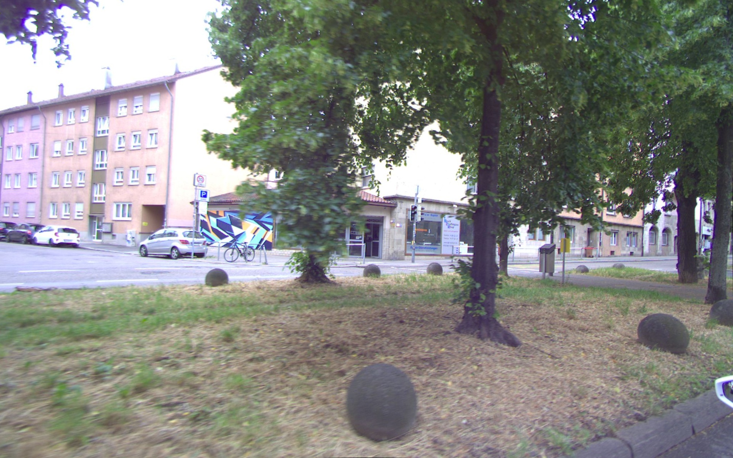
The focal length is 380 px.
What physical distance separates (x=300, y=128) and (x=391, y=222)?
18.5 meters

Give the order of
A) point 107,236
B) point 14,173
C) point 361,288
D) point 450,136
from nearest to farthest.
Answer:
point 450,136 < point 361,288 < point 107,236 < point 14,173

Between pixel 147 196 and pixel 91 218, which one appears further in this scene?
pixel 91 218

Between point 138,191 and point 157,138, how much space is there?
435 centimetres

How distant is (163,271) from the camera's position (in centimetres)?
1167

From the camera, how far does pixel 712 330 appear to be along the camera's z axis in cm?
481

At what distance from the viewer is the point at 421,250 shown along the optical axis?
22827mm

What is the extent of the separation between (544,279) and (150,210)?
99.1ft

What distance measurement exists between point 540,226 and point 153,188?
30.7 metres

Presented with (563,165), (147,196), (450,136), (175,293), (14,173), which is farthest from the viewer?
(14,173)

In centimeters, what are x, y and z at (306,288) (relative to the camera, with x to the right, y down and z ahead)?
(-120, 104, 718)

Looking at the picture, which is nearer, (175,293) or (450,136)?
(450,136)

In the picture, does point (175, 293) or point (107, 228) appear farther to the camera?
point (107, 228)

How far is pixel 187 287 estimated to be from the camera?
7223 millimetres

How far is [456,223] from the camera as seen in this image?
24.3 metres

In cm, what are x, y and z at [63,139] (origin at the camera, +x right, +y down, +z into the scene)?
(-2785, -804, 3425)

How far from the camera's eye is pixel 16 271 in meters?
10.8

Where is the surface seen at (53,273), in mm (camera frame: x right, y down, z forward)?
(-8912, 1133, 10596)

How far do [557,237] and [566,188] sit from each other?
24.1ft

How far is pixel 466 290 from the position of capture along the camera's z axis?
4.19 metres

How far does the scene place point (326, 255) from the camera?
9.06ft

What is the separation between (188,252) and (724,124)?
75.6ft

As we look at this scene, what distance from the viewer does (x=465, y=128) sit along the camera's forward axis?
4052 mm
